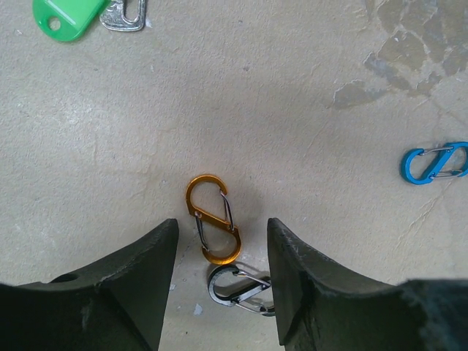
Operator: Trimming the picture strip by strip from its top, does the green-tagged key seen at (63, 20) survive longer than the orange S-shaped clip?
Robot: no
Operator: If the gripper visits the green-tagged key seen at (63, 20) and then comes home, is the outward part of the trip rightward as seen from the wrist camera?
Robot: no
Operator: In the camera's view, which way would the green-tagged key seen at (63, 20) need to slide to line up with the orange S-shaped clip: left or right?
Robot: right
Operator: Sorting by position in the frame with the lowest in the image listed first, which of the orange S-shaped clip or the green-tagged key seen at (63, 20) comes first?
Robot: the orange S-shaped clip
